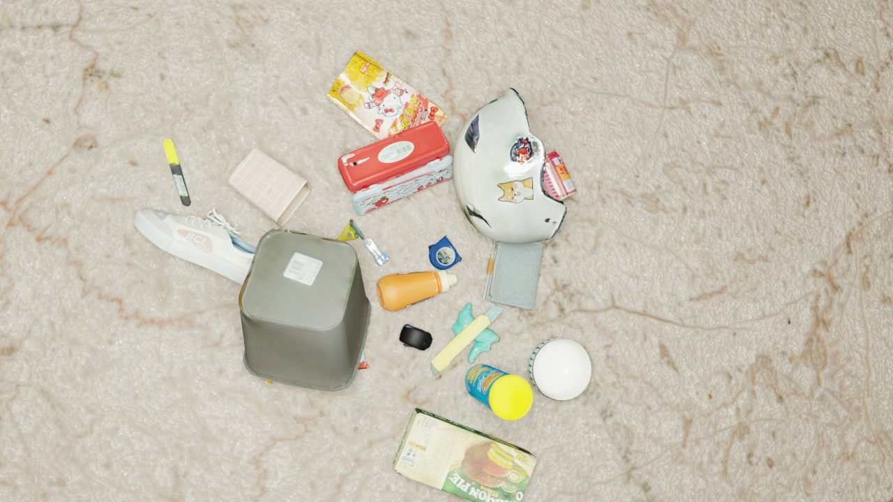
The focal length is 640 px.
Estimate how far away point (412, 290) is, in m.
1.14
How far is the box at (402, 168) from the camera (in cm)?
117.6
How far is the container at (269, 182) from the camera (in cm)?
112.9
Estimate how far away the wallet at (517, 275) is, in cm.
121.6
